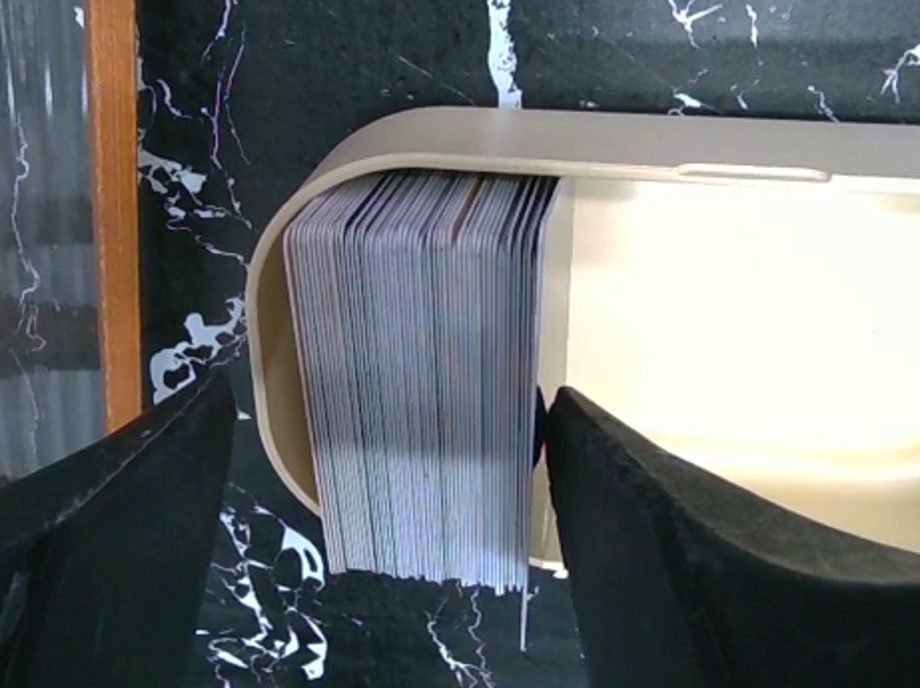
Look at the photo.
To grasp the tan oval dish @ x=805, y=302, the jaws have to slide right.
